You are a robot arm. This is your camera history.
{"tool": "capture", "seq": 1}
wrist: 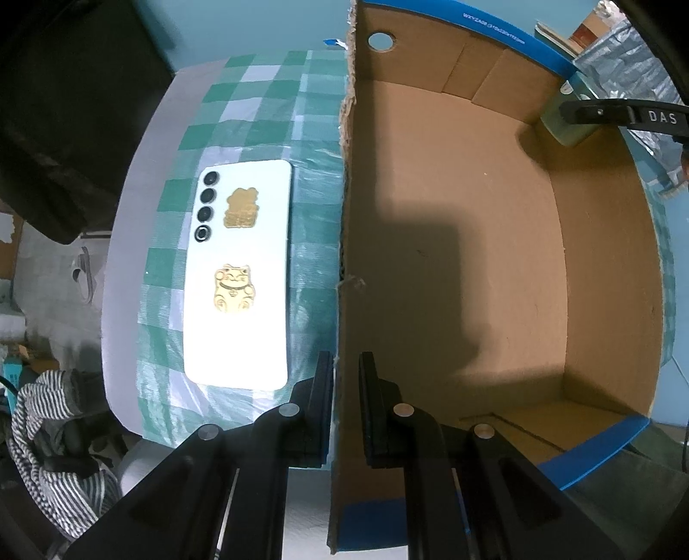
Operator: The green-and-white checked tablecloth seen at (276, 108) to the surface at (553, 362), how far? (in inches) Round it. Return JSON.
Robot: {"value_in": 13}
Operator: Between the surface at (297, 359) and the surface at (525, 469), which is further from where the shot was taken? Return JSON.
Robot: {"value": "surface at (297, 359)"}
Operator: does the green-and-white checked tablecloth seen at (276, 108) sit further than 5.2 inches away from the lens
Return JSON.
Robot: {"value": true}
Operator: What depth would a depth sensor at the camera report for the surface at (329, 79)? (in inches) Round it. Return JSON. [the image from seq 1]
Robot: {"value_in": 8}
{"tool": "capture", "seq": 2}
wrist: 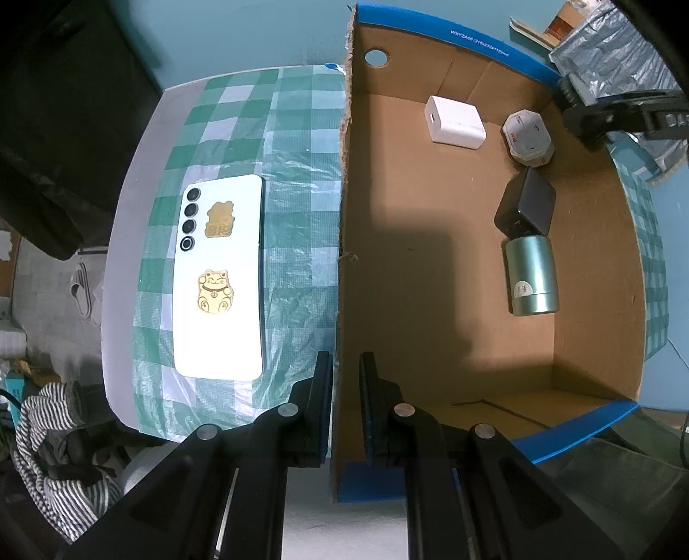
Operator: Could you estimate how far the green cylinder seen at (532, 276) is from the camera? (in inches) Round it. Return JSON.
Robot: {"value_in": 7}
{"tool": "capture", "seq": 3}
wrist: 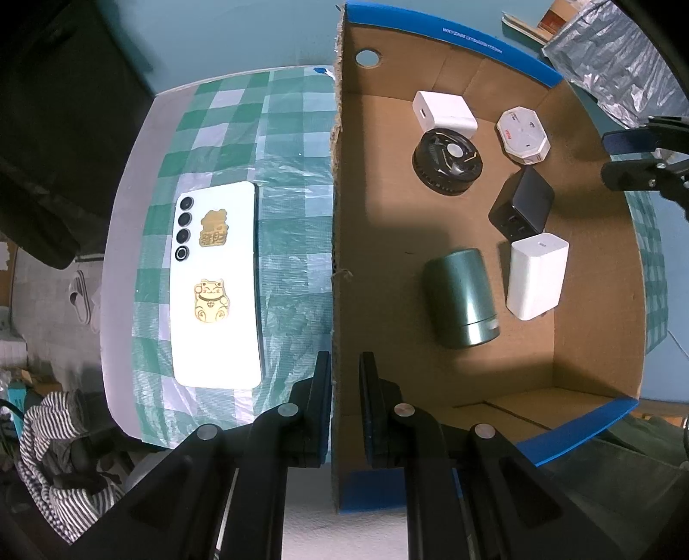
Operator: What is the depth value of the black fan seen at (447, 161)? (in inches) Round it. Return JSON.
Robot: {"value_in": 7}
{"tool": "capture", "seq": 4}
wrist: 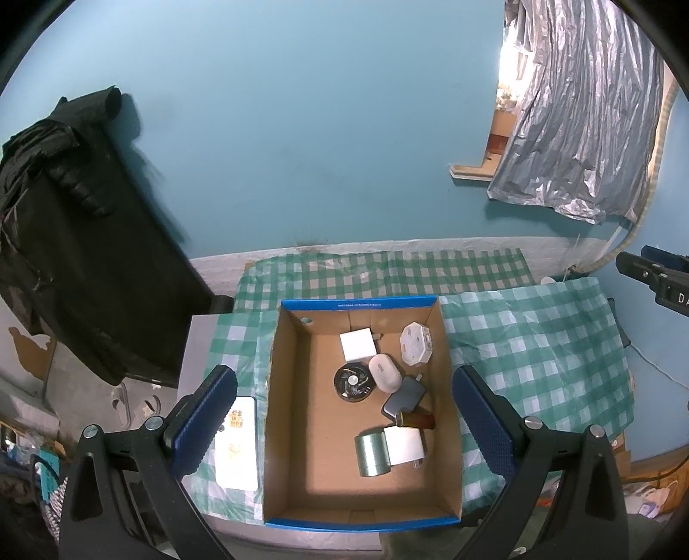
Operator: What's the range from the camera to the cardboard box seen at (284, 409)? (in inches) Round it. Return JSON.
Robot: {"value_in": 14}
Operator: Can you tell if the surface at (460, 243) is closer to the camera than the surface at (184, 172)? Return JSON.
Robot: {"value": false}
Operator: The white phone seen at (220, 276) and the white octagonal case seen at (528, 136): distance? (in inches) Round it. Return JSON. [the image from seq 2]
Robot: {"value_in": 13}
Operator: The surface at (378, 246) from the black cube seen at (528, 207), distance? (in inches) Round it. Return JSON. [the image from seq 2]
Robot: {"value_in": 5}
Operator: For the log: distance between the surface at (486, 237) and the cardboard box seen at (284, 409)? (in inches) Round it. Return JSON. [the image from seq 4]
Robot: {"value_in": 37}
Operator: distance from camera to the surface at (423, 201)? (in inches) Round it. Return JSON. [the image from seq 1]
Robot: {"value_in": 7}
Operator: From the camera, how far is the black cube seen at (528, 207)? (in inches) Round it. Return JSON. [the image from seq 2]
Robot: {"value_in": 7}
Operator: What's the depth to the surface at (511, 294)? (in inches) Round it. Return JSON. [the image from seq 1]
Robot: {"value_in": 7}
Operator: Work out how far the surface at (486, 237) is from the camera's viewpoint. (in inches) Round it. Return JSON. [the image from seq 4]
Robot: {"value_in": 36}
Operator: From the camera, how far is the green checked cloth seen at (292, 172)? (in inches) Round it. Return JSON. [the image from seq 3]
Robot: {"value_in": 8}
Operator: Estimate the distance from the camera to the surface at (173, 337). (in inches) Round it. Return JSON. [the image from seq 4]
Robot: {"value_in": 34}
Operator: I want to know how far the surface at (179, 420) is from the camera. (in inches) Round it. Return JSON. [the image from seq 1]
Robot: {"value_in": 6}
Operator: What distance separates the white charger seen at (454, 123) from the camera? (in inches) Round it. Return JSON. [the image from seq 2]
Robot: {"value_in": 8}
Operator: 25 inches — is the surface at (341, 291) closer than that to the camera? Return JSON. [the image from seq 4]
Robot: {"value": false}
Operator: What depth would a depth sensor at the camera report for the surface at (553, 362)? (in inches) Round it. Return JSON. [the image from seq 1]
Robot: {"value_in": 7}
